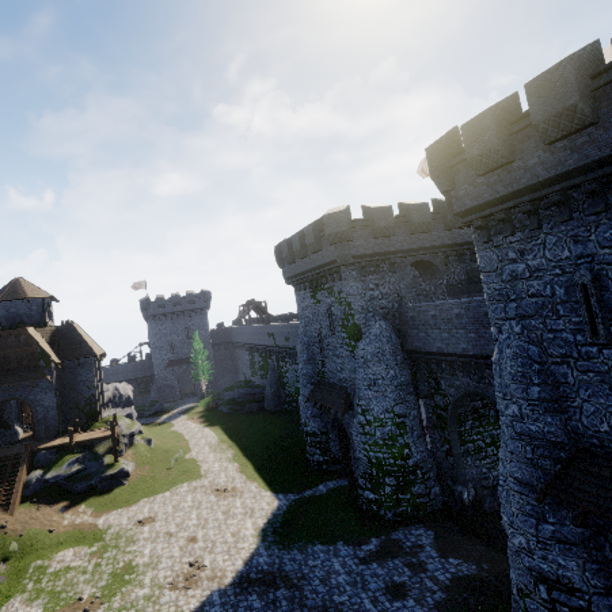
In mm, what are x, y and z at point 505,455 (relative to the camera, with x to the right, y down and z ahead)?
(6612, 4957, 16114)

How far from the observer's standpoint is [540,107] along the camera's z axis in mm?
12200

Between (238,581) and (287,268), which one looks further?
(287,268)

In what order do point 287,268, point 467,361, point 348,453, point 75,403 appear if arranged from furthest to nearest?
point 75,403
point 287,268
point 348,453
point 467,361

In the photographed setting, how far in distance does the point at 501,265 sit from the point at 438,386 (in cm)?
1137

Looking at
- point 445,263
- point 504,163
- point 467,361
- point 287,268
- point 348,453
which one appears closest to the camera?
point 504,163

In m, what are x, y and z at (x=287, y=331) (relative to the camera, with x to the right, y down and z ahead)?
(-2.23, 2.61, 46.57)

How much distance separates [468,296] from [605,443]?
13.9 metres

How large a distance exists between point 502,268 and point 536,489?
711cm

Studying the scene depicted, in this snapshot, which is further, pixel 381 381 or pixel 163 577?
pixel 381 381

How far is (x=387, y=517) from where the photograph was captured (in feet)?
81.8

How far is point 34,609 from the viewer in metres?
19.0

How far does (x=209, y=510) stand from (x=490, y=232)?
22.5 metres

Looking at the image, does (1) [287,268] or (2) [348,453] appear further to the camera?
(1) [287,268]

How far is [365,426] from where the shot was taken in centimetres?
2583

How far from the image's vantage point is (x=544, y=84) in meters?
12.0

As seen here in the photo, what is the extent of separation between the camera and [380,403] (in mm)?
25436

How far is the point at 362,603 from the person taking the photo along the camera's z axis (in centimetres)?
1852

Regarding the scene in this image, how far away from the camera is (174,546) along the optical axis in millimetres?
23391

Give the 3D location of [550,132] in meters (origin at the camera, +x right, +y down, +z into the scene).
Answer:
(6.55, -4.76, 12.28)

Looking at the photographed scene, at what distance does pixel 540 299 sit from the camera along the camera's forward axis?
1461 cm

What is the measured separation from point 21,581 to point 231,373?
55726 mm

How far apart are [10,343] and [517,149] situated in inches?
1433
